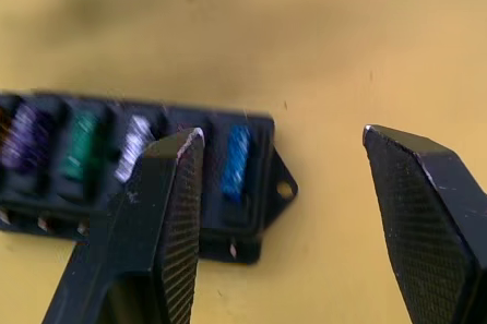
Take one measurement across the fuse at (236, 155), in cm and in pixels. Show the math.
Real size ≈ 2.2 cm
Endpoints: (230, 198), (241, 126)
Size in the image = sqrt((241 - 230)^2 + (198 - 126)^2) = 73 px
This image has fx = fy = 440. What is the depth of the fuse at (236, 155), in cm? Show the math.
Distance = focal length * real size / size in the image = 440 * 2.2 / 73 = 13.3 cm
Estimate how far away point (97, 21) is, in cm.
18.1
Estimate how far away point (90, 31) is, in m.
0.179
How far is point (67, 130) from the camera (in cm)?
13.8
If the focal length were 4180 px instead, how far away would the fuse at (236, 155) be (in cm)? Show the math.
Distance = focal length * real size / size in the image = 4180 * 2.2 / 73 = 126.0 cm
